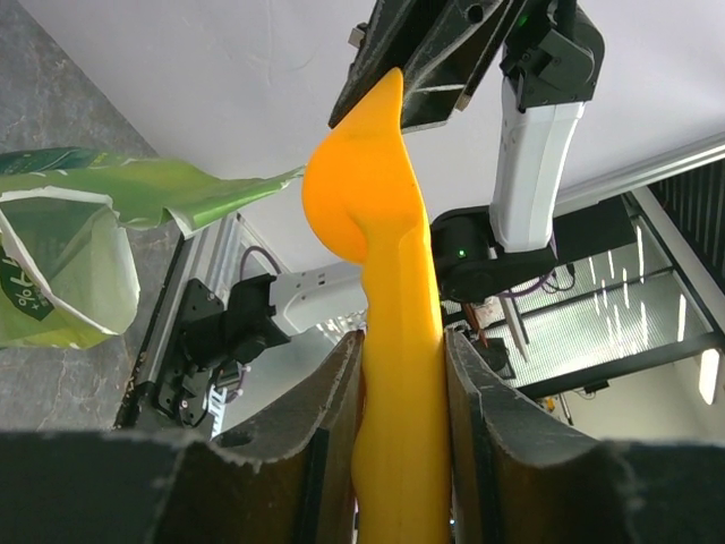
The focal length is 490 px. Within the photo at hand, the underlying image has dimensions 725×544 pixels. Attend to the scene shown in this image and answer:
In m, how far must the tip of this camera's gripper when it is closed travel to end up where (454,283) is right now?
0.380

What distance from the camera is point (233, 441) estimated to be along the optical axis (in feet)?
0.209

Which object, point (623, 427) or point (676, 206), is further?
point (676, 206)

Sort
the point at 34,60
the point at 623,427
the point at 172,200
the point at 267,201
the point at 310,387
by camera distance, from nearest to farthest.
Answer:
the point at 310,387 < the point at 172,200 < the point at 34,60 < the point at 267,201 < the point at 623,427

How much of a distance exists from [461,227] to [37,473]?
20.75 inches

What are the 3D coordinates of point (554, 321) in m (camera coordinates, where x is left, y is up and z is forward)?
(-1.836, -0.471, 4.509)

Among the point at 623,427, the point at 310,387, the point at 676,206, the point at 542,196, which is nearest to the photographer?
the point at 310,387

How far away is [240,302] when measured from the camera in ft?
1.971

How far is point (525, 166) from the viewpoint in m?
0.425

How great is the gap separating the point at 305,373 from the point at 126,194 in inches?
26.46

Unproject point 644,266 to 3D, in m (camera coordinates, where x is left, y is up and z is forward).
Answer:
(-2.667, 0.049, 4.378)

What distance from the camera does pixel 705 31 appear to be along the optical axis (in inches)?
26.14

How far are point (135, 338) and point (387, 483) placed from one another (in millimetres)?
551

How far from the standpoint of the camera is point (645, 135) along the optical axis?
2.624 ft

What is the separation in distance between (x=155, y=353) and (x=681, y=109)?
87.2 centimetres

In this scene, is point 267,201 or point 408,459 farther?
point 267,201

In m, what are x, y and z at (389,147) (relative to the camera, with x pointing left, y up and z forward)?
(-0.010, 0.044, 0.176)

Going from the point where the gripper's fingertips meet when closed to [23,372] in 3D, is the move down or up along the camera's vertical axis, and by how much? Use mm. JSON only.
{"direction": "down", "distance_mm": 69}

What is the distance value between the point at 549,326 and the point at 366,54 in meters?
4.676

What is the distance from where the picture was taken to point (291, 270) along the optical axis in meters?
1.000

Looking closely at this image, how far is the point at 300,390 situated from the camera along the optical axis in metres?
0.093

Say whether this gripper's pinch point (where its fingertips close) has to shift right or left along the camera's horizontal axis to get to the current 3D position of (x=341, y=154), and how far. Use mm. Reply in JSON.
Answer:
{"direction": "left", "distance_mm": 20}

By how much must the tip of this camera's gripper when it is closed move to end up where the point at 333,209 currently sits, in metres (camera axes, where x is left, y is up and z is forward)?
(0.023, 0.041, 0.026)

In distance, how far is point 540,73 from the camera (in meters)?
0.335

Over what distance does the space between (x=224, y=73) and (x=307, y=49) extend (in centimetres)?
12.3

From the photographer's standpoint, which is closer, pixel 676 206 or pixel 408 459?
pixel 408 459

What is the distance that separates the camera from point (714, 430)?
11.966 feet
